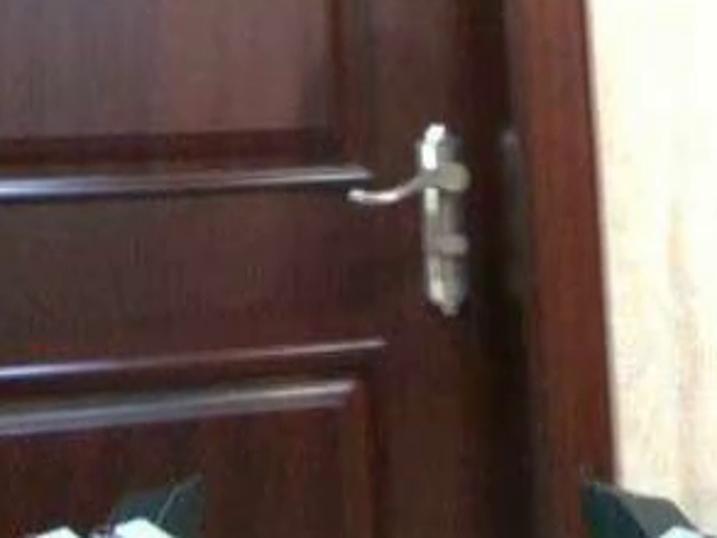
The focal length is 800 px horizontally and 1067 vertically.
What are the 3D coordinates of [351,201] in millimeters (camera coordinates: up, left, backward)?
(55, 5, -837)

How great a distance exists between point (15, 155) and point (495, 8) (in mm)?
493

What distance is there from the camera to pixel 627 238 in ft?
2.56

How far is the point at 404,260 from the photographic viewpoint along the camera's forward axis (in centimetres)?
84.2

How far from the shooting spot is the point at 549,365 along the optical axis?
0.74 m

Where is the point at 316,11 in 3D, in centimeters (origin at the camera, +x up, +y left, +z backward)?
(20.8, 4.2, -84.4)

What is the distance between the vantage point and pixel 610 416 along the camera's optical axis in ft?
2.44

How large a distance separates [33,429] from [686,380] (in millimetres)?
634

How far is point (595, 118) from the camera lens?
0.78m

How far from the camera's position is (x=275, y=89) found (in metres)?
0.83

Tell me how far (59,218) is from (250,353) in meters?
0.21

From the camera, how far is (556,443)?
740mm

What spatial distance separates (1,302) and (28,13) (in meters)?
0.22

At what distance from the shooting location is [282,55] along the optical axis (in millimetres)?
836

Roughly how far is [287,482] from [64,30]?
1.346 ft

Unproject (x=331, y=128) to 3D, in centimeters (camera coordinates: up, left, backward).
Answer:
(11.3, 2.6, -83.9)

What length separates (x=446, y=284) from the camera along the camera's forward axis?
2.749ft

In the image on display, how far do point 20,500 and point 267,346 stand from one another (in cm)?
26.1
